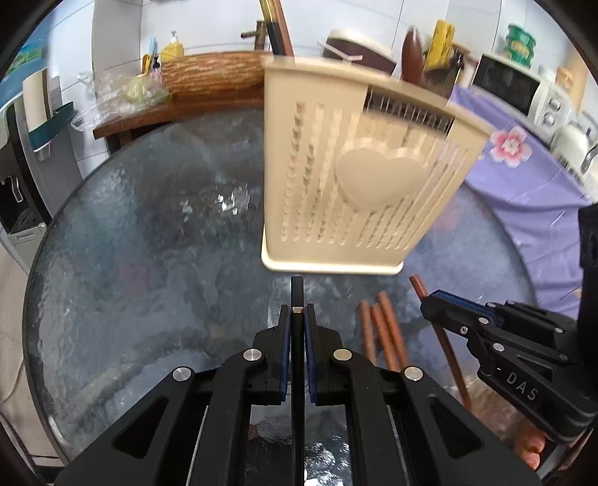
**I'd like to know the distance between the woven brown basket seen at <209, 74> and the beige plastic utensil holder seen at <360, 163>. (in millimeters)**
From the woven brown basket seen at <209, 74> to the beige plastic utensil holder seen at <360, 163> it is 617 mm.

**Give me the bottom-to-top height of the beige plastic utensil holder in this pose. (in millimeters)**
The beige plastic utensil holder stands 156 mm high.

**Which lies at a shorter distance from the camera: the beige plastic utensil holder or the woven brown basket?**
For the beige plastic utensil holder versus the woven brown basket, closer to the camera is the beige plastic utensil holder.

